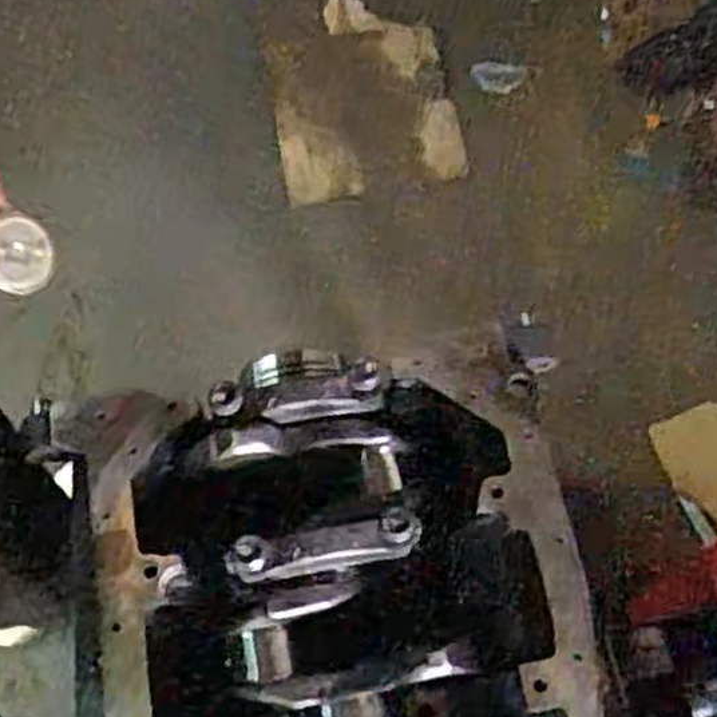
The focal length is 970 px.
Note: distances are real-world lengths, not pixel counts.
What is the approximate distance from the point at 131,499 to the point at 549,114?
1.105m

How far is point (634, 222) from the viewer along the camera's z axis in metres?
1.422

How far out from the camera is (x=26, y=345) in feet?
4.571

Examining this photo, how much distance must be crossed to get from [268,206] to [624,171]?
0.539m

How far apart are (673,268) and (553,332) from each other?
7.68 inches

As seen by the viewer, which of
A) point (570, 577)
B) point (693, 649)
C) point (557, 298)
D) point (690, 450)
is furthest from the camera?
point (557, 298)

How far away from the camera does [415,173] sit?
1497 millimetres

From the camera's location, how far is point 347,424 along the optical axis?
0.644 metres

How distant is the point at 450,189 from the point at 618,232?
0.267 meters

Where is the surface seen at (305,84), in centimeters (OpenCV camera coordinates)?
(-8.0, -41.5, 145.8)

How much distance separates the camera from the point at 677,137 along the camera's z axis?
1389 millimetres

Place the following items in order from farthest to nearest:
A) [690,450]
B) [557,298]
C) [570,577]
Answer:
1. [557,298]
2. [690,450]
3. [570,577]

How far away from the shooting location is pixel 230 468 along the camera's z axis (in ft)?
2.049

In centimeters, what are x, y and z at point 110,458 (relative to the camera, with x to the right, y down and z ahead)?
(-15.5, 6.2, 61.5)

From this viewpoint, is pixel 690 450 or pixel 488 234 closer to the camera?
pixel 690 450

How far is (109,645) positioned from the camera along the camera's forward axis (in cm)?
57.5

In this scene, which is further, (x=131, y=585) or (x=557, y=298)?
(x=557, y=298)

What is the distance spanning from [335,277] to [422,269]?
138 millimetres

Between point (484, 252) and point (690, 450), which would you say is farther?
point (484, 252)

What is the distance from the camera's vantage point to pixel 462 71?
4.980 ft

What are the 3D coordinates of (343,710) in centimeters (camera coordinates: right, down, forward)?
(-0.9, 20.7, 58.1)

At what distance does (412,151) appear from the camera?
1.494 metres

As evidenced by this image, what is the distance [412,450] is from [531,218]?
0.907m
